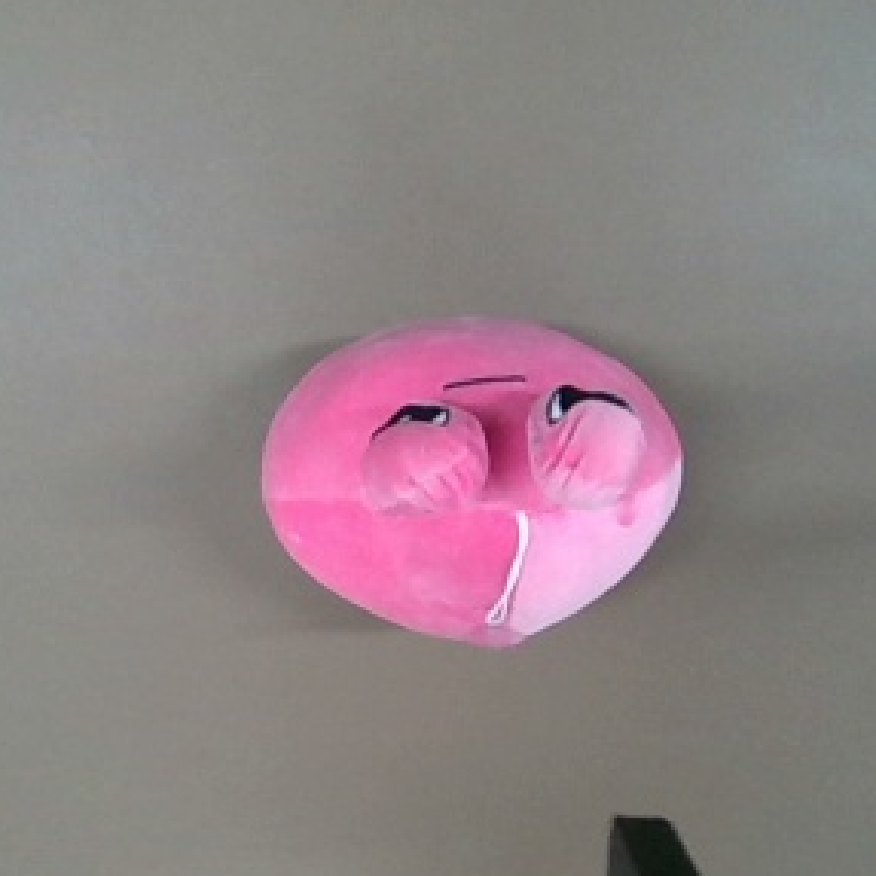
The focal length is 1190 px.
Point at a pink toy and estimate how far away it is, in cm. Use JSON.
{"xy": [468, 474], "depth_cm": 44.5}
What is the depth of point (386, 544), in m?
0.492
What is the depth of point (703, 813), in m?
0.651
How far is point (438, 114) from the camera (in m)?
0.604
